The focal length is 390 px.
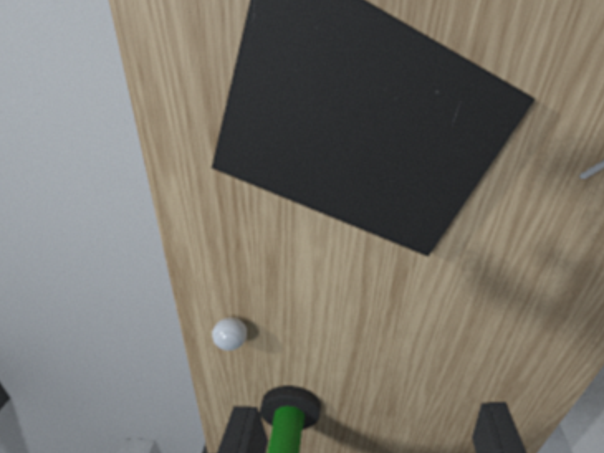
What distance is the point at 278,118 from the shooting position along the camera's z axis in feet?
1.120

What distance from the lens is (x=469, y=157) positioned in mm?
330

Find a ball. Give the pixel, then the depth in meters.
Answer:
(229, 334), 0.456 meters

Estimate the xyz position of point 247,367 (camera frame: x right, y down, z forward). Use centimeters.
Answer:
(-7.0, 20.2, 53.2)

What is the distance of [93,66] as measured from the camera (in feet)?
3.954

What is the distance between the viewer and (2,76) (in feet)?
4.127

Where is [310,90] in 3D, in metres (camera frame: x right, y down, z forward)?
(0.012, -0.103, 0.327)

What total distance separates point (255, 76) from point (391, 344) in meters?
0.342

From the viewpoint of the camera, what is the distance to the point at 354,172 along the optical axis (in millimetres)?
353

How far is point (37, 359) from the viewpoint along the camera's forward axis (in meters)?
1.859

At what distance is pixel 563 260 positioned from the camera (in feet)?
1.263

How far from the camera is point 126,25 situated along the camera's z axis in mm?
351

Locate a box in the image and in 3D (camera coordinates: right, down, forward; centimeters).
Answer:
(358, 109), at (5.1, -9.1, 32.8)
